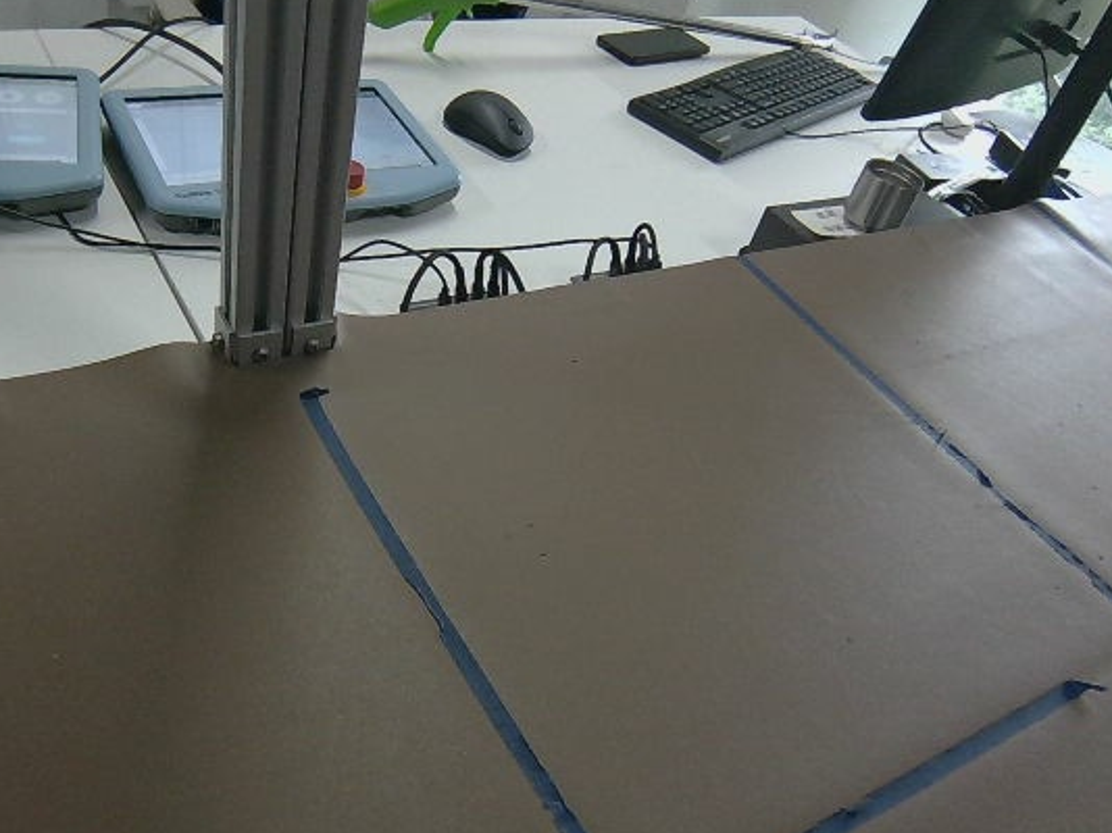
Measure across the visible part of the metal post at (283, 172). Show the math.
Actual size ≈ 6.3 cm
Endpoints: (225, 171), (346, 175)
Size in the image = sqrt((346 - 225)^2 + (175 - 171)^2) = 121 px
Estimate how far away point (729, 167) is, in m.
1.140
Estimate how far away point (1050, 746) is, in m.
0.497
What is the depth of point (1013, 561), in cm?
59.3
